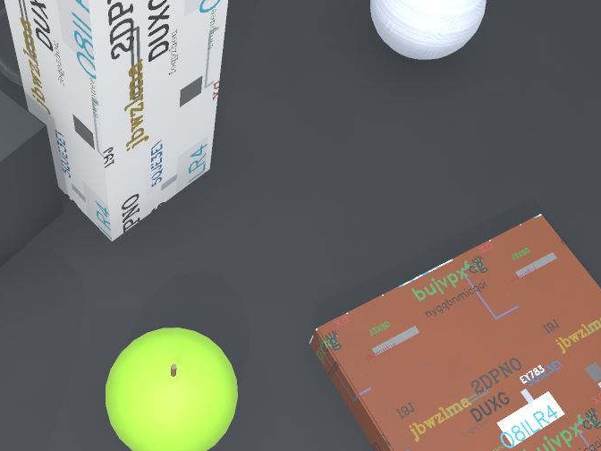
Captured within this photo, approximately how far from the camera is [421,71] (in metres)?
0.550

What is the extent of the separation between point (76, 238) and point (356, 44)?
0.773ft

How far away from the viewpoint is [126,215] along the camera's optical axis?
44.0 centimetres

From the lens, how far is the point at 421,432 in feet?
1.322

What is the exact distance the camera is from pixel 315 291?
17.93 inches

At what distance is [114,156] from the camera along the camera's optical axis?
1.259 ft

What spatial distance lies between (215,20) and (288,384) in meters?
0.191

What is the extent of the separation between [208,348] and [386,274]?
135mm

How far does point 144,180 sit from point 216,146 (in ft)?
0.256

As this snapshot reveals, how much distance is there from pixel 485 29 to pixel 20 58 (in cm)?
33.8

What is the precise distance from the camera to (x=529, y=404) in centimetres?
42.0

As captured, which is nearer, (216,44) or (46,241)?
(216,44)

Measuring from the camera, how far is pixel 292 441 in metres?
0.412

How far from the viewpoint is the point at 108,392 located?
14.50 inches

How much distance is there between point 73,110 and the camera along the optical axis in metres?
0.368

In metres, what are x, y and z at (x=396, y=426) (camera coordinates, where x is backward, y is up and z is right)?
(-0.403, -0.100, 0.048)

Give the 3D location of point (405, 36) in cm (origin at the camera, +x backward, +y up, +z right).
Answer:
(-51.1, 12.0, 6.6)

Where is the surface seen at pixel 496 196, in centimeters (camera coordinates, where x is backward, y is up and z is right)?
(-50.8, 1.8, 12.3)

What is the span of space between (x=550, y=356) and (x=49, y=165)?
0.929 feet
